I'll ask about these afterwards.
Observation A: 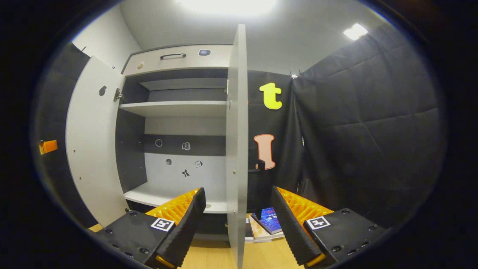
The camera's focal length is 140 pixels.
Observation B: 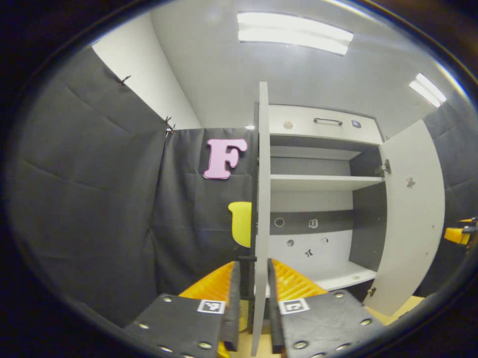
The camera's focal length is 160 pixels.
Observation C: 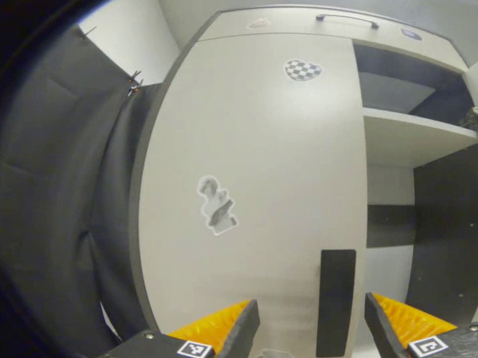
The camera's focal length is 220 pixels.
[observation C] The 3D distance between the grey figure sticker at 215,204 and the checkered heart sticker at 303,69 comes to 8.0 in.
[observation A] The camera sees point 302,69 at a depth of 46.3 in.
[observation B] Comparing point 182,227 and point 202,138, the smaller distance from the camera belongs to point 182,227.
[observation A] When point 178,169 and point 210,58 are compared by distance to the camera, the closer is point 210,58.
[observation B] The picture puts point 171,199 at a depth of 31.6 in.
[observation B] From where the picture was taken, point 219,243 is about 28.2 in away.
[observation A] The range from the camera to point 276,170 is 42.0 in.
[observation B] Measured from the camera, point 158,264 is 28.2 in away.
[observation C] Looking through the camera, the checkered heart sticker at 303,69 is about 8.8 in away.
